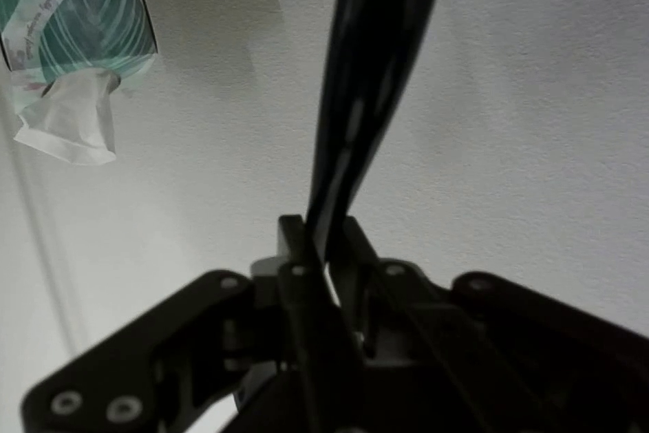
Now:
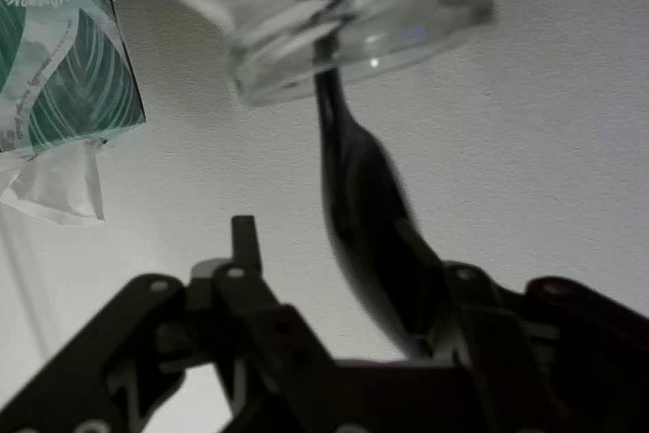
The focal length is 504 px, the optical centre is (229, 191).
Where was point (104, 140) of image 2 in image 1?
[117, 76]
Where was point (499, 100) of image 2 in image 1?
[537, 59]
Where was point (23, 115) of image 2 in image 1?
[33, 36]
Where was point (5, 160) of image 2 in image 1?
[18, 88]
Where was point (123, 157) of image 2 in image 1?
[146, 132]
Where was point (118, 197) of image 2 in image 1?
[140, 172]
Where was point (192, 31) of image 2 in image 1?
[215, 3]
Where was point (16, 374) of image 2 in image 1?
[37, 356]
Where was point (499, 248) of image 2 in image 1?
[542, 218]
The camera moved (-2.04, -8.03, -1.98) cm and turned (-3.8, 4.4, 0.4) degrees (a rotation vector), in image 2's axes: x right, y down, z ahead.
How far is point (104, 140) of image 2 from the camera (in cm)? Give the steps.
Same point in image 1: (117, 76)
Lens distortion: small
Without the rotation = (117, 76) rotated by (3.8, -4.4, -0.4) degrees = (72, 38)
Parallax in y = 38 − 140 = -102 px
Pixels from centre = 38 − 191 = -153 px
Depth = (focal length × move down − pixels from centre × move ahead) ÷ parallax = (504 × (-8.03) − (-153) × (-1.98)) ÷ (-102) = (-4047.12 − 302.94) ÷ (-102) = -4350.06 ÷ (-102) = 42.6 cm
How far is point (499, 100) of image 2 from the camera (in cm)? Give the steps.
Same point in image 1: (537, 59)
Lens distortion: small
Without the rotation = (537, 59) rotated by (3.8, -4.4, -0.4) degrees = (490, 27)
Parallax in y = 27 − 100 = -73 px
Pixels from centre = 27 − 191 = -164 px
Depth = (focal length × move down − pixels from centre × move ahead) ÷ parallax = (504 × (-8.03) − (-164) × (-1.98)) ÷ (-73) = (-4047.12 − 324.72) ÷ (-73) = -4371.84 ÷ (-73) = 59.9 cm
